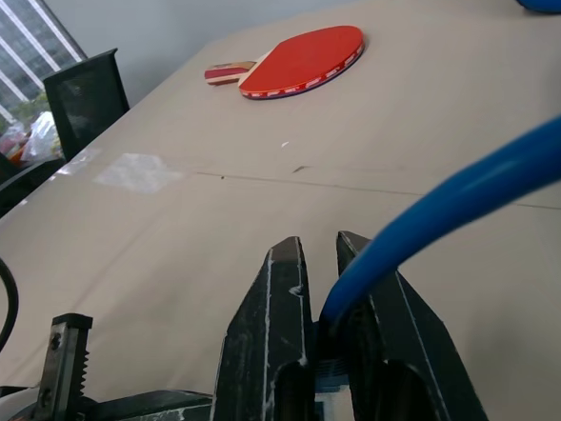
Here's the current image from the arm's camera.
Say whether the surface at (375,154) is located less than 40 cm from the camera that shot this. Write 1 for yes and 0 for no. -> 1
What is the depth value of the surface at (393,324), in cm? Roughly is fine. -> Somewhere near 6 cm.
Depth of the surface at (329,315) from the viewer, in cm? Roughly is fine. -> About 7 cm from the camera.
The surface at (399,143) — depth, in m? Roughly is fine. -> That's 0.27 m.
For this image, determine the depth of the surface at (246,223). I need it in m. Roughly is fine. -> I'd estimate 0.28 m.
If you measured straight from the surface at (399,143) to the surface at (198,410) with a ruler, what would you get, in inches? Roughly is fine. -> Somewhere around 9 in.
